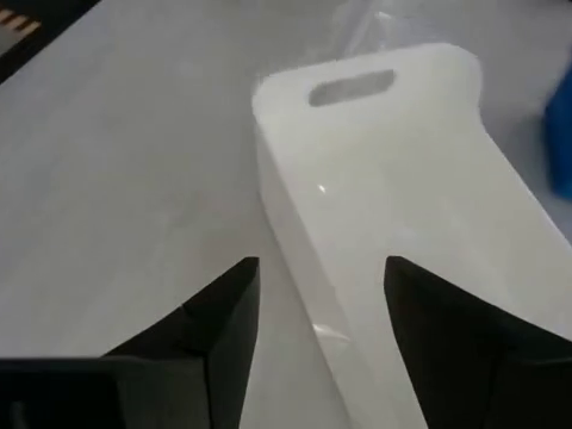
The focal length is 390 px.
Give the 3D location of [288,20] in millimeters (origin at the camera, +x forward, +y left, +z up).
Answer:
(339, -3, 169)

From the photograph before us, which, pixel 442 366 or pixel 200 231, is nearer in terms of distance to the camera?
pixel 442 366

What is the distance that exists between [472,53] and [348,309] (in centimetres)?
27.0

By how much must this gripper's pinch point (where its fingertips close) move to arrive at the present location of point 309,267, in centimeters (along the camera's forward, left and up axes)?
(12.8, -0.1, -1.4)

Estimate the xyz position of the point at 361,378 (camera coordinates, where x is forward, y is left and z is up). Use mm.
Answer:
(210, -41, -90)

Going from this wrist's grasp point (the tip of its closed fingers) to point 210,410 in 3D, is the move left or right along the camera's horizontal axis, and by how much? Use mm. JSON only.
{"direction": "left", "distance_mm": 25}

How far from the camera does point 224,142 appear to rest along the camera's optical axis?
272mm

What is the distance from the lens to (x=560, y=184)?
0.28 meters

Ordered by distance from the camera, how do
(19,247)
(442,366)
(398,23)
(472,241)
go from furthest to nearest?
(398,23), (472,241), (19,247), (442,366)

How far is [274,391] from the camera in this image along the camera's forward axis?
0.20 metres

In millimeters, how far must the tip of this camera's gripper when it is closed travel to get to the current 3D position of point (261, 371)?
121

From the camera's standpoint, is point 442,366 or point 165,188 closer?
point 442,366

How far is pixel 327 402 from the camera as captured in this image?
0.667 ft

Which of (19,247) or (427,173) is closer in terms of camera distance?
(19,247)

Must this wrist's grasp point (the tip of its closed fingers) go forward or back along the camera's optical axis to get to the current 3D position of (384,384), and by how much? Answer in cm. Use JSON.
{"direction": "forward", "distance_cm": 10.2}

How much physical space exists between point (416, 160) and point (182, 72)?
0.19 metres

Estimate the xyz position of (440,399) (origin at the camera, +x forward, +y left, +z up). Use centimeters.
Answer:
(7.6, -3.1, -3.7)

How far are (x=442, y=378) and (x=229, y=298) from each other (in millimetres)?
45

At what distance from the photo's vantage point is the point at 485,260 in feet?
0.83

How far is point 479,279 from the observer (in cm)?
24.5

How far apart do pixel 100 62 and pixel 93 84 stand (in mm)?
22

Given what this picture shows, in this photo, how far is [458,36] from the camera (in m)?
0.36

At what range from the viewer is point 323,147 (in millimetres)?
278

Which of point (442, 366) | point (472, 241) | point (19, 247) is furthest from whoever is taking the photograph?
point (472, 241)

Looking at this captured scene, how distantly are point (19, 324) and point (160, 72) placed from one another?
194 millimetres

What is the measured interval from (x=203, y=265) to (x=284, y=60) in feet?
0.60

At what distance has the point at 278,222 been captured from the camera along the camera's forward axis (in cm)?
24.8
